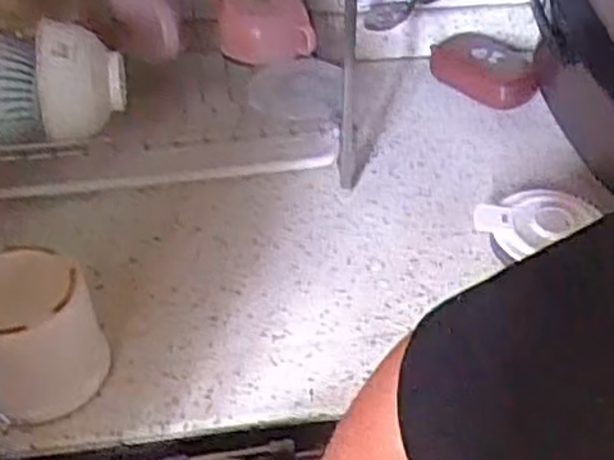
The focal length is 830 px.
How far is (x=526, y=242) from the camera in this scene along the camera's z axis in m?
0.772

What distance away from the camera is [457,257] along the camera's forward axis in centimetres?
79.3

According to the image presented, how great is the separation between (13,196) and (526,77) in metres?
0.580

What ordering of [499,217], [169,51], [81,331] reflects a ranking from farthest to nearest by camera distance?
[169,51], [499,217], [81,331]

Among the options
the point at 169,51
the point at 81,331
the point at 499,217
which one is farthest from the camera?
the point at 169,51

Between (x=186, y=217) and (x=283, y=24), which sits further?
(x=283, y=24)

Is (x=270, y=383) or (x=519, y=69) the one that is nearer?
(x=270, y=383)

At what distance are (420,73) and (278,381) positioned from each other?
471mm

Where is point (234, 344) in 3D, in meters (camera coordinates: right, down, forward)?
(-0.063, 0.100, 0.726)

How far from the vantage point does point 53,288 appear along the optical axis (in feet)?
2.231

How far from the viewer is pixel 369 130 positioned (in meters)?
0.923

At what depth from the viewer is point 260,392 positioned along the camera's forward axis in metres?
0.688

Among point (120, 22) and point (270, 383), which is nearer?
point (270, 383)

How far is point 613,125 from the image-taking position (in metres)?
0.773

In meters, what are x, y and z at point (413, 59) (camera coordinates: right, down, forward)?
(0.137, -0.220, 1.060)

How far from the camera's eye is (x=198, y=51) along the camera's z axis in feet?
2.991

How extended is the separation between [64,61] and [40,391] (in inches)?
11.86

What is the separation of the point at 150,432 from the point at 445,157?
1.450ft

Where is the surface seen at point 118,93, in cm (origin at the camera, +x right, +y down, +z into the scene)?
(-18.1, -13.1, 80.9)

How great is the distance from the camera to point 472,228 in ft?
2.677

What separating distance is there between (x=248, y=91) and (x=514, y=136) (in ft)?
0.994

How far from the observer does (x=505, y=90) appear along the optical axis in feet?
3.126

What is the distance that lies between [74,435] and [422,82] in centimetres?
57.0
